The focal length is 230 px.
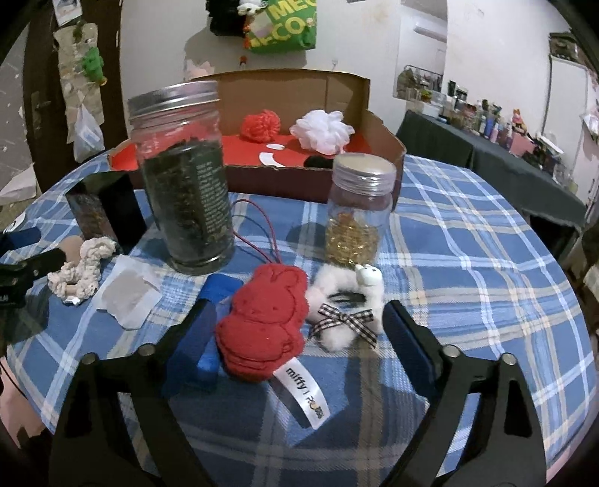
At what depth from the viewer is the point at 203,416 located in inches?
3.31

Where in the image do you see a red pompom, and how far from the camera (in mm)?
[260, 126], 368 mm

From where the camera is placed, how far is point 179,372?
6.7 centimetres

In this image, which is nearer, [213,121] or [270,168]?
[213,121]

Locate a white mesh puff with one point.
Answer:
[321,129]

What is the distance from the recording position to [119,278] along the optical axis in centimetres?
13.8

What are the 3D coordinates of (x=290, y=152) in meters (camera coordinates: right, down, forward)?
(-0.011, -0.139, 0.356)

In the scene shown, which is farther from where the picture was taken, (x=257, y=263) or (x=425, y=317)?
(x=257, y=263)

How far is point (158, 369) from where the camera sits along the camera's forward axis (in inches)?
2.26

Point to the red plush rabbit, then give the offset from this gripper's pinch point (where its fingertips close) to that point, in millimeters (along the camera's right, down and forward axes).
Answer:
(266, 322), offset (-16, 4, -24)

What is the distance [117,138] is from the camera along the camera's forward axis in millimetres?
1142

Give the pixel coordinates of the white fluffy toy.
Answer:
[347, 304]

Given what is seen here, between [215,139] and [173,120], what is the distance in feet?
0.105

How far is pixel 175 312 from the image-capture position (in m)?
0.133

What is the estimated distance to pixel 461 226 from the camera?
224mm

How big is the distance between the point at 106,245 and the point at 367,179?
0.207 metres

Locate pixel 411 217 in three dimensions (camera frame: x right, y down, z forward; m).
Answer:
(0.124, -0.023, 0.228)

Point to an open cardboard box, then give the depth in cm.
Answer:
(385,131), 24.8 cm

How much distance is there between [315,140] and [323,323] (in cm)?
29.0

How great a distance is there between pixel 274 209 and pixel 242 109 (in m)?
0.313

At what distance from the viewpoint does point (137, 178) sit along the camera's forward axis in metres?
0.226

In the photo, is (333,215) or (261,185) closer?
(333,215)
